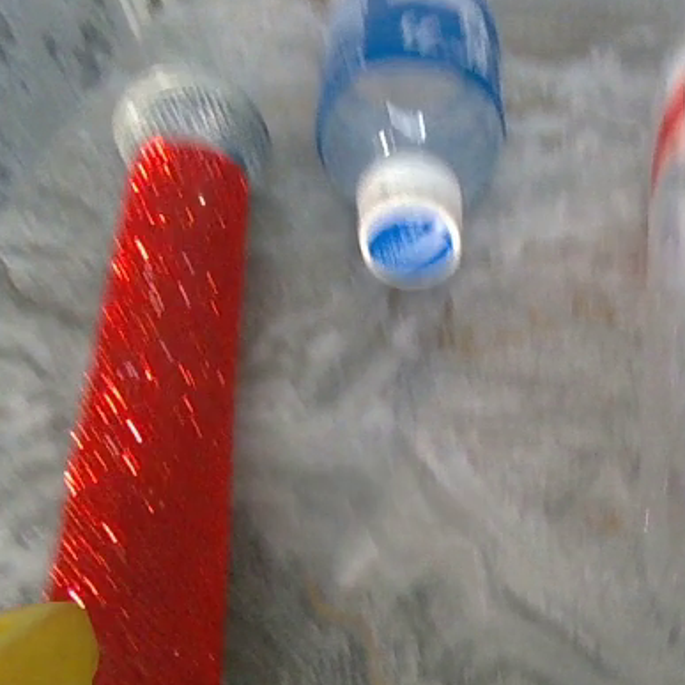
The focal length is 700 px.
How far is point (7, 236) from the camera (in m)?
0.266
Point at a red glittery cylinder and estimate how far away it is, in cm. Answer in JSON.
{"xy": [161, 484], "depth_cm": 16.4}
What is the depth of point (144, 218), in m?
0.205
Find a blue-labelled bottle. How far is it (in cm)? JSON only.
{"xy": [409, 112], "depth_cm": 20.7}
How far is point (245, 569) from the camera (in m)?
0.181
